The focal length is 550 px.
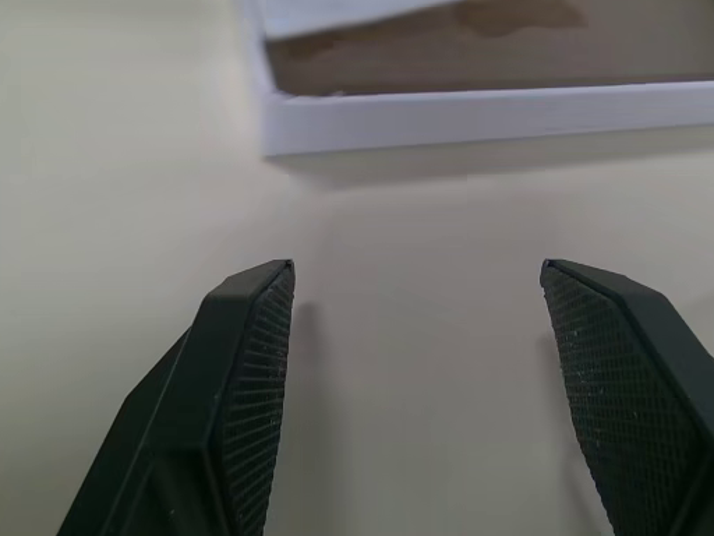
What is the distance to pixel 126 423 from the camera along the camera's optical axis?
6.3 centimetres

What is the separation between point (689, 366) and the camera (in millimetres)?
64

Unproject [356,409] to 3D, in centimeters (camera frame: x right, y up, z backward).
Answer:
(0.0, -2.8, -10.9)

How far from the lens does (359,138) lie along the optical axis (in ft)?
0.418

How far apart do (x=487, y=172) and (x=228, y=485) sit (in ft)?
0.331

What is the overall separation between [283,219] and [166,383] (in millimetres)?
61

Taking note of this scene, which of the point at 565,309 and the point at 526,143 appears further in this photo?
the point at 526,143

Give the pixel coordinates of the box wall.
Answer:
(518, 116)

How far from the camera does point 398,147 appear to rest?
13.4cm

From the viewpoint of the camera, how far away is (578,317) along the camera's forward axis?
0.285 feet

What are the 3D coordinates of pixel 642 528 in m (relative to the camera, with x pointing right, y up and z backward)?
(0.035, -0.032, -0.067)

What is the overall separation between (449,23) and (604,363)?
0.350ft

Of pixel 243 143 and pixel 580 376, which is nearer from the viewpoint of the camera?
pixel 580 376

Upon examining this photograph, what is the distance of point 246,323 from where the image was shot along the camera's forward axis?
0.072m

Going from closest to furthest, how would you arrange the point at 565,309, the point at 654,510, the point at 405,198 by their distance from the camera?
the point at 654,510, the point at 565,309, the point at 405,198

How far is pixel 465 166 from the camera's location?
0.137m

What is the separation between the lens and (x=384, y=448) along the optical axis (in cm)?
10.7
